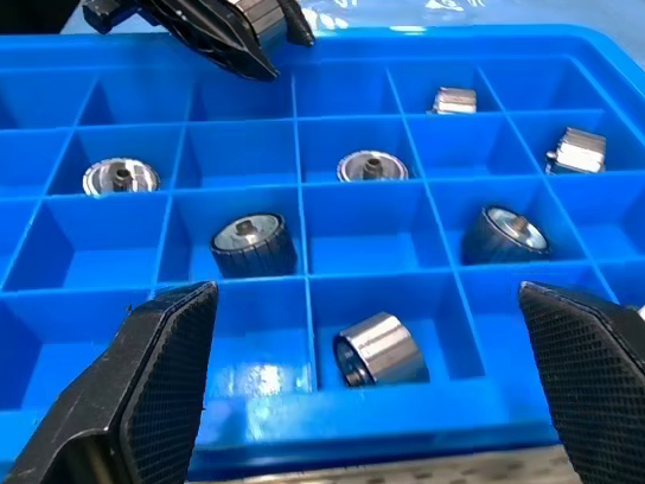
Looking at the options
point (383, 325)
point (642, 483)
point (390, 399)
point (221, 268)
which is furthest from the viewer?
point (221, 268)

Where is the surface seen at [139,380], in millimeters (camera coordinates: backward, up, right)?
(-65, -20, -26)

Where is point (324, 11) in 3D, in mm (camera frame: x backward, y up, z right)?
(-425, 209, 1)

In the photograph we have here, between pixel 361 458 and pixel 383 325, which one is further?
pixel 383 325

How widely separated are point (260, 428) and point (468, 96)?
0.20 meters

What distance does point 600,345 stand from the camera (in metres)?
0.07

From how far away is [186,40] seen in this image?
0.693 ft

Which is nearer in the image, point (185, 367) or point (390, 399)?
point (185, 367)

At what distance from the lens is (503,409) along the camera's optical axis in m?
0.12

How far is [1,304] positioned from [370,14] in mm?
382

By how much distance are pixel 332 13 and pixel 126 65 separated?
0.24m

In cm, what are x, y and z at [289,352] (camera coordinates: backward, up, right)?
(-18.1, -4.3, -1.3)

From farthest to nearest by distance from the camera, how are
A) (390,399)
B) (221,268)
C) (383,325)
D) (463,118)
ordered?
(463,118) → (221,268) → (383,325) → (390,399)

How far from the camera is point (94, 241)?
20.5 centimetres

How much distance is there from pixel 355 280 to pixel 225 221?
0.07 m

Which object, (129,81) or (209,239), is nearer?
(209,239)

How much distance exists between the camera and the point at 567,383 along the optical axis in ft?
0.28

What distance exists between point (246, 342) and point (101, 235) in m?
0.08

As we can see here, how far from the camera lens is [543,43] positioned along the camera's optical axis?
0.26 metres

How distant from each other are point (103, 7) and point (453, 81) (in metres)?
0.18

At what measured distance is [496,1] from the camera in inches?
17.76

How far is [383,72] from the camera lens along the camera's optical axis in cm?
26.0

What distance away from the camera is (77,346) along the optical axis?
0.17 m
